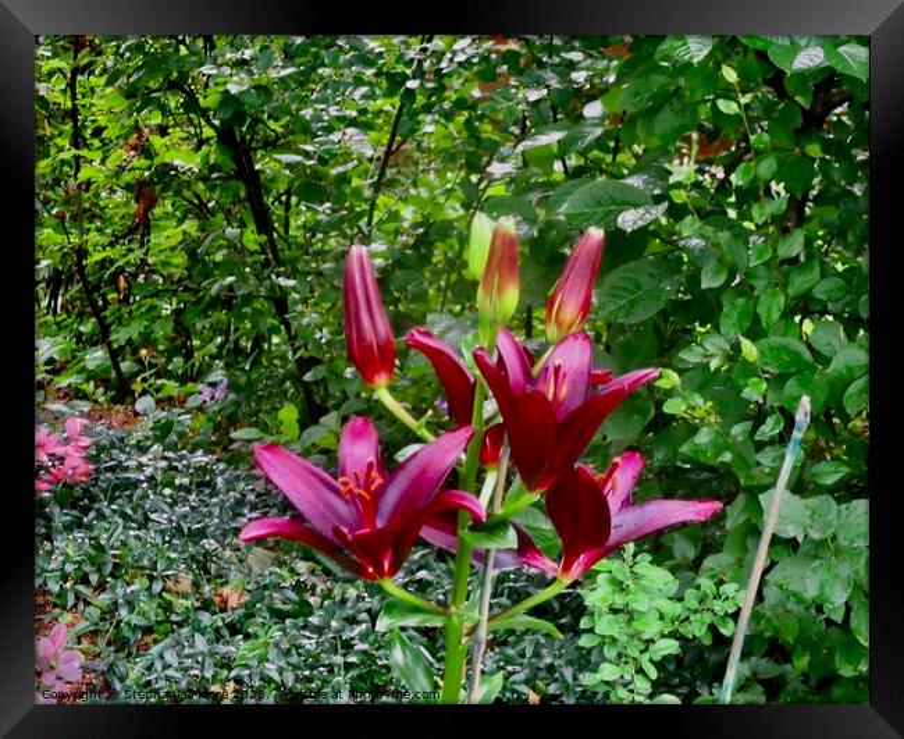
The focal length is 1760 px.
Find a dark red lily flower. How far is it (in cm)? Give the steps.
Pixel: (588, 518)
Opposite edges: (427, 540), (716, 501)
Size in the image = √((716 - 427)² + (540 - 501)²) = 292 px
Real size ≈ 16.1 cm
Depth = focal length × real size / size in the image = 1760 × 16.1 / 292 = 97.0 cm
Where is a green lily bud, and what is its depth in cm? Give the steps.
Pixel: (499, 276)
Opposite edges: (494, 324), (506, 219)
Size in the image = √((506 - 494)² + (324 - 219)²) = 106 px
Real size ≈ 5.6 cm
Depth = focal length × real size / size in the image = 1760 × 5.6 / 106 = 93.0 cm
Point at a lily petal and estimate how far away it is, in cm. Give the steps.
Pixel: (501, 558)
Opposite edges: (422, 529), (558, 565)
Size in the image = √((558 - 422)² + (565 - 529)²) = 141 px
Real size ≈ 8.0 cm
Depth = focal length × real size / size in the image = 1760 × 8.0 / 141 = 99.9 cm
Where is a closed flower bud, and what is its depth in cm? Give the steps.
Pixel: (366, 322)
Opposite edges: (353, 247), (378, 387)
Size in the image = √((378 - 353)² + (387 - 247)²) = 142 px
Real size ≈ 7.8 cm
Depth = focal length × real size / size in the image = 1760 × 7.8 / 142 = 96.7 cm
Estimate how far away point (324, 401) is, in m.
1.401
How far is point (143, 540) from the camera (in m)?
1.352
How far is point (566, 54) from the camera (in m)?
1.374
